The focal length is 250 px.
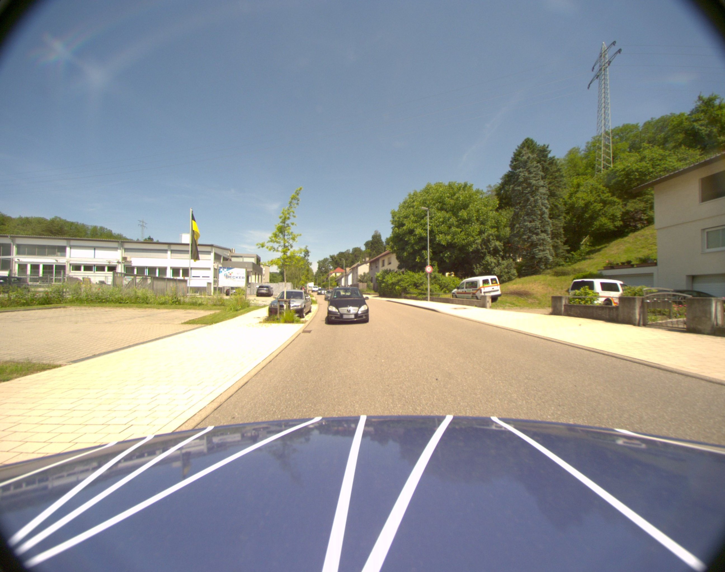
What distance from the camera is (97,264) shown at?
30.8m

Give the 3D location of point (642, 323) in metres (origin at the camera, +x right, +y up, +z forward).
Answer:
(8.55, -1.07, 7.80)

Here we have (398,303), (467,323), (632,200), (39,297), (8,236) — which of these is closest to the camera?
(467,323)

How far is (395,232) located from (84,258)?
38.3 meters

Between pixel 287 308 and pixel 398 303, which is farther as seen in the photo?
pixel 398 303

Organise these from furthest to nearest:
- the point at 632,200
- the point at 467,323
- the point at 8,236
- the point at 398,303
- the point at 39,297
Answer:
the point at 8,236
the point at 632,200
the point at 398,303
the point at 39,297
the point at 467,323

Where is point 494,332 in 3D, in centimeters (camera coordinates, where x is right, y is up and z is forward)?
(457, -151, 889)

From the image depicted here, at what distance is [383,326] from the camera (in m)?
10.4

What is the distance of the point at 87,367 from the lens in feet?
17.2

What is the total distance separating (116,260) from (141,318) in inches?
1107

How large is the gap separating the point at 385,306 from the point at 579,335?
13.1m

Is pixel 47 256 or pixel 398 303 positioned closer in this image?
pixel 398 303

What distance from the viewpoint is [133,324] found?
10.3 metres

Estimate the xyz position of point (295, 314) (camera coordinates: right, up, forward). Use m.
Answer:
(-2.92, -1.10, 10.93)

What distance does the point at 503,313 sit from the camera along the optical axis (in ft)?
42.7

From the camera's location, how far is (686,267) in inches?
537

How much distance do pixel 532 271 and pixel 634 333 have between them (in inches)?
771

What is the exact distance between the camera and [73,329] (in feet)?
28.6

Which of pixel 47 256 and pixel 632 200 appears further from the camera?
pixel 47 256

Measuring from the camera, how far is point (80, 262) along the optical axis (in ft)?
100

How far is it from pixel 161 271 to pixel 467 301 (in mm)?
39868

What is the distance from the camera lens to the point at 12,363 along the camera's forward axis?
205 inches

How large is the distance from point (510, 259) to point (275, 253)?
76.5 feet
